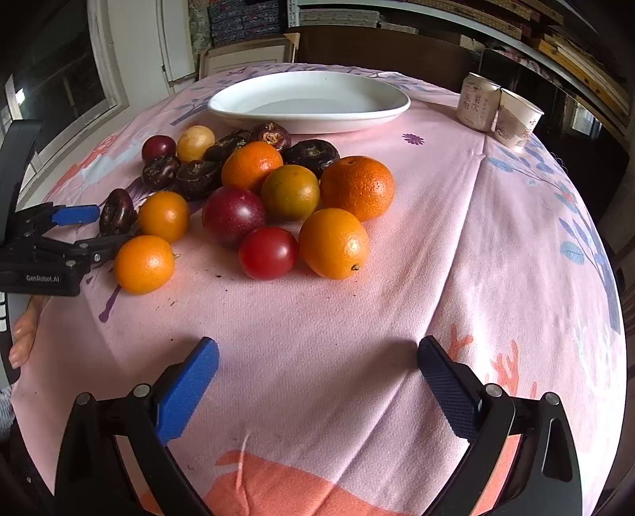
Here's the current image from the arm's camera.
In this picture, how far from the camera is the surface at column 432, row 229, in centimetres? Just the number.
15.2
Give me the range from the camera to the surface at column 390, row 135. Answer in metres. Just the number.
0.231
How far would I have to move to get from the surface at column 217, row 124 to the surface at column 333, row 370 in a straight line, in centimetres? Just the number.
32.0
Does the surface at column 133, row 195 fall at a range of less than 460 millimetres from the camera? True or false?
true
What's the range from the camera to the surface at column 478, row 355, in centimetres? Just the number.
10.3
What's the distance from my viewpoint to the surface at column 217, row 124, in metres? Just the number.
0.262
